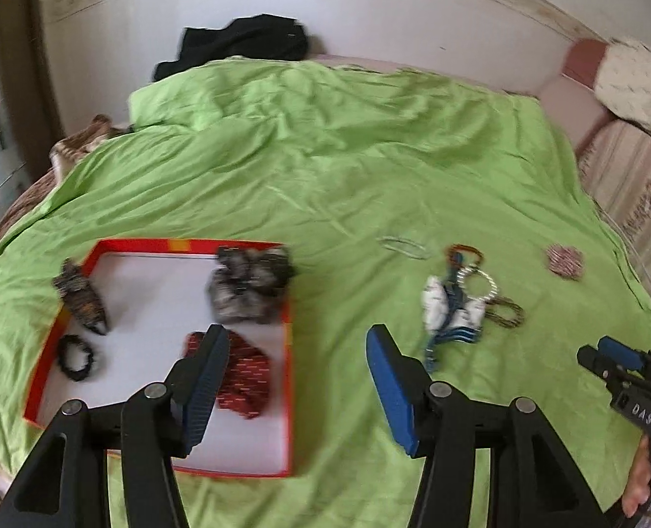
quick q: the surface at 334,475 farther from cam than the surface at 361,119? Reply YES or NO.
Answer: NO
quick q: the surface at 125,256 farther from cam than the surface at 112,387? Reply YES or NO.
Answer: YES
quick q: the surface at 406,487 farther from cam than the surface at 385,222? Reply YES or NO.
Answer: NO
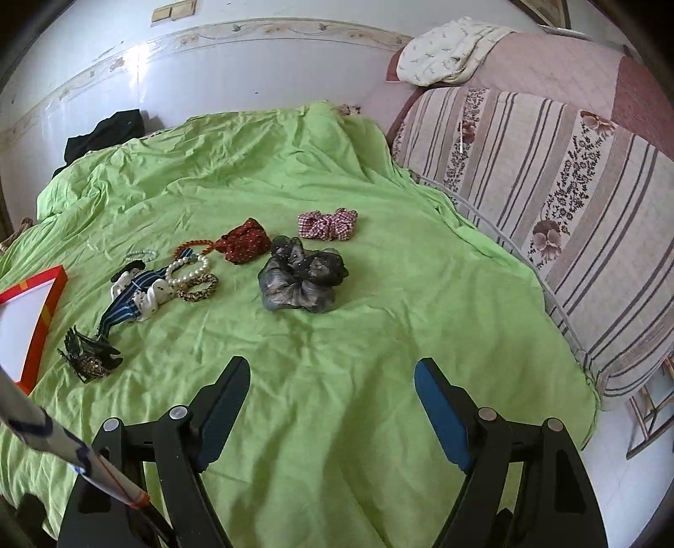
quick q: the surface at 393,84 farther from cam than the surface at 512,181? Reply YES or NO.
Answer: YES
quick q: the surface at 488,174 farther from cam than the surface at 343,463? Reply YES or NO.
Answer: YES
quick q: the surface at 357,423 farther from cam than the surface at 124,346? Reply YES or NO.
Answer: NO
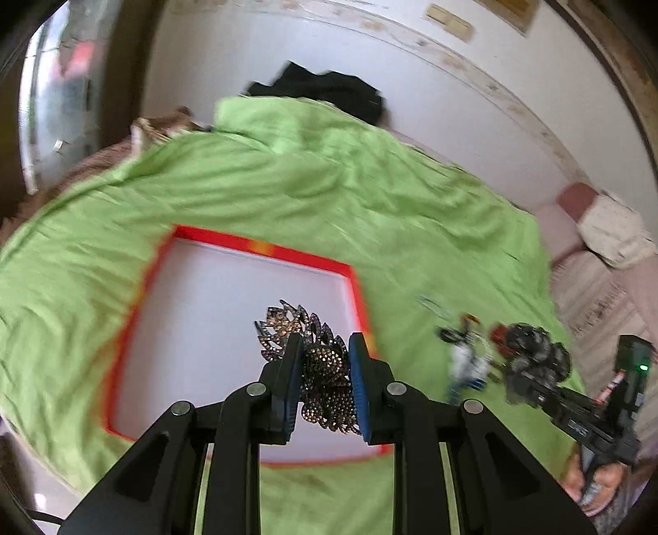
quick q: the surface at 133,170 farther from cam than the surface at 480,190? Reply YES or NO.
Answer: NO
quick q: the surface at 426,235 farther from cam than the surface at 492,159? Reply YES or NO.
Answer: NO
quick q: the surface at 293,65 farther from cam than the surface at 151,157? Reply YES or NO.
Answer: YES
